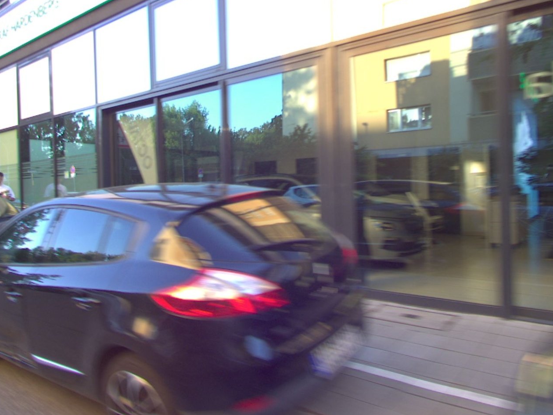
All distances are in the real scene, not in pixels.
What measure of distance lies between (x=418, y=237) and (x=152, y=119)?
5.36 meters

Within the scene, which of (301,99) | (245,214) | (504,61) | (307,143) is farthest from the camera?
(301,99)

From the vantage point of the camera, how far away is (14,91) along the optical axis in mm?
10366

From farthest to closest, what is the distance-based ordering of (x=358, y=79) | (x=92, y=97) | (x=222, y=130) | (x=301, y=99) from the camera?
(x=301, y=99) → (x=92, y=97) → (x=222, y=130) → (x=358, y=79)

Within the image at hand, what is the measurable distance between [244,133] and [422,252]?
1095 centimetres

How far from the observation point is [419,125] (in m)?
4.91

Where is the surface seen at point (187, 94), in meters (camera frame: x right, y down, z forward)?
(-1.44, -1.76, 6.87)

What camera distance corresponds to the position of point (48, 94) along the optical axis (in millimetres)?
9389

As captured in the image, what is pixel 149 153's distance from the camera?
314 inches

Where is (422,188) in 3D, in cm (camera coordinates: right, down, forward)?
(157, -21, 493)

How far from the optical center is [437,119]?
474 centimetres

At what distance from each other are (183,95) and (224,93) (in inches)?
37.7

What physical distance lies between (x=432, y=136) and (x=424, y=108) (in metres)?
0.30

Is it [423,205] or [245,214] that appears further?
[423,205]

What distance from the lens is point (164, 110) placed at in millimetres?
7259

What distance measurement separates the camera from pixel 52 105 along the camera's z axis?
30.3 feet

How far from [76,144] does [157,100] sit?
46.8 meters

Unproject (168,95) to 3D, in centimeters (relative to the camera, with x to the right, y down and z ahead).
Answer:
(-182, -185, 720)

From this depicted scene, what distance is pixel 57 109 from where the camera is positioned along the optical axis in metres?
9.15

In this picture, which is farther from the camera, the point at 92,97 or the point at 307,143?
the point at 307,143

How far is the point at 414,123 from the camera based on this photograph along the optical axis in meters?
4.86

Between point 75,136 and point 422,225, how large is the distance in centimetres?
4822

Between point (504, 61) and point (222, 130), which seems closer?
point (504, 61)
